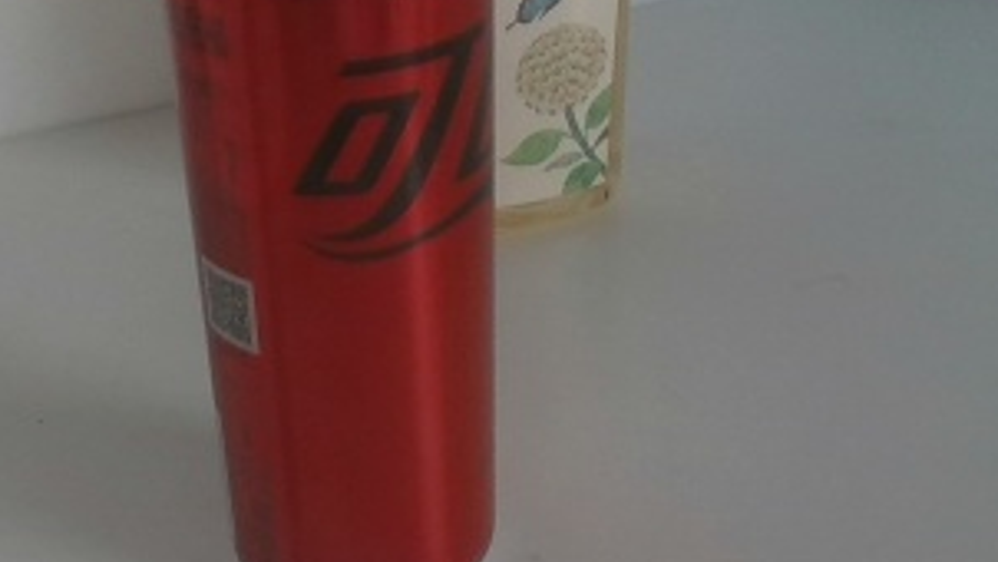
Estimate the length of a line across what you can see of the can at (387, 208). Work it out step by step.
Actual size ≈ 5.4 cm
Edge pixels: (194, 212), (495, 207)
Size in pixels = √((495 − 194)² + (212 − 207)²) = 301 px
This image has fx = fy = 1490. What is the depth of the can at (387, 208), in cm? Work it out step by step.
Distance from the camera = focal length × actual size ÷ size in pixels = 1490 × 5.4 ÷ 301 = 26.7 cm
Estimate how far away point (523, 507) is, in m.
0.34
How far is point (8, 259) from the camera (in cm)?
44.9
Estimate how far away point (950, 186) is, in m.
0.46
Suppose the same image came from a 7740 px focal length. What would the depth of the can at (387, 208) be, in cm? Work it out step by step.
Distance from the camera = focal length × actual size ÷ size in pixels = 7740 × 5.4 ÷ 301 = 138.9 cm
